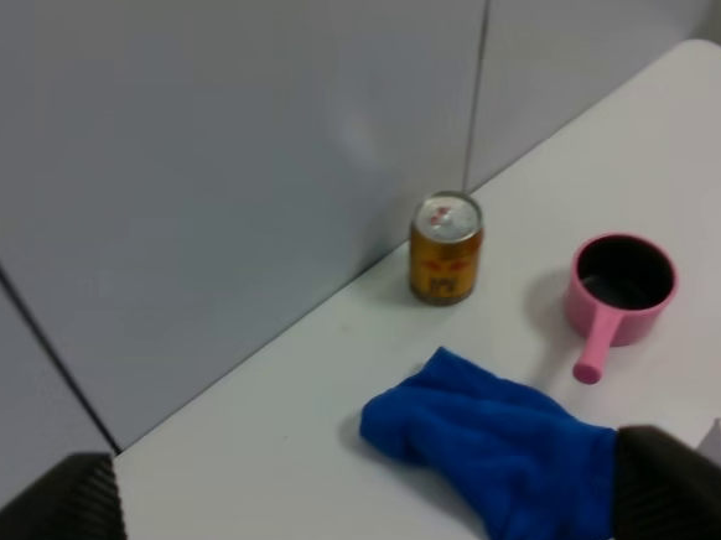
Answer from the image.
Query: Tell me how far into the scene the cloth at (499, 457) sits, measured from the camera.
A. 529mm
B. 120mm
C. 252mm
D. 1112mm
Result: A
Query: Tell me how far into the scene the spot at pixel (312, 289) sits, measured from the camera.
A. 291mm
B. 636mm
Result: B
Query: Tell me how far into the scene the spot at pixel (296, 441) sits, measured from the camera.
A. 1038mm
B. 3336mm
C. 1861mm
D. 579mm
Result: D
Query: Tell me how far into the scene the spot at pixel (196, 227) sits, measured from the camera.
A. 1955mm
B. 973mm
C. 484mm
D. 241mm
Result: C
